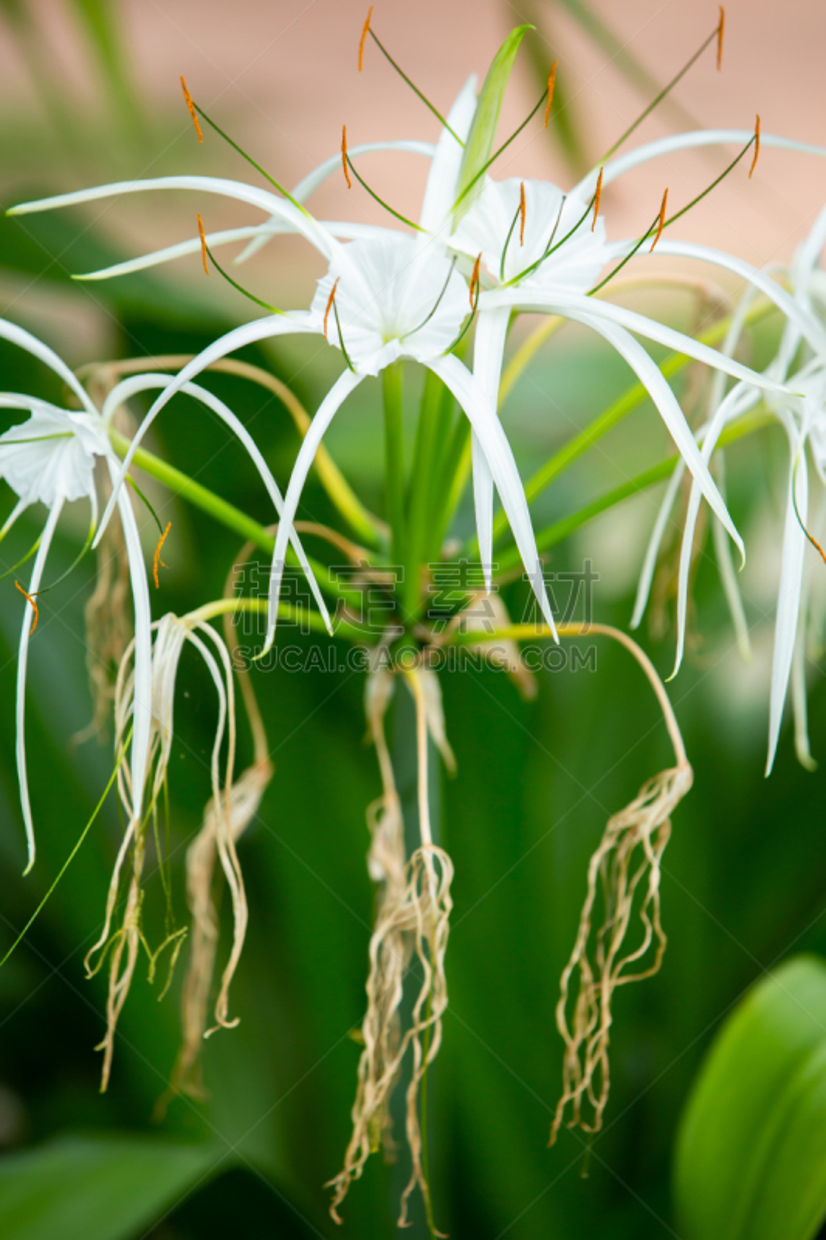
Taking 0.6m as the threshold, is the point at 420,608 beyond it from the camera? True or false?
False
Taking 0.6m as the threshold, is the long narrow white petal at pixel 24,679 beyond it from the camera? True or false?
False
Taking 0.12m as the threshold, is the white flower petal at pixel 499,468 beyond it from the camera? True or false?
True
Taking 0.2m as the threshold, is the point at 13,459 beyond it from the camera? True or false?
True
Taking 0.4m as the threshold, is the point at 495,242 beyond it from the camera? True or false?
False
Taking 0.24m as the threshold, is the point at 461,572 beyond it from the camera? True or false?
True
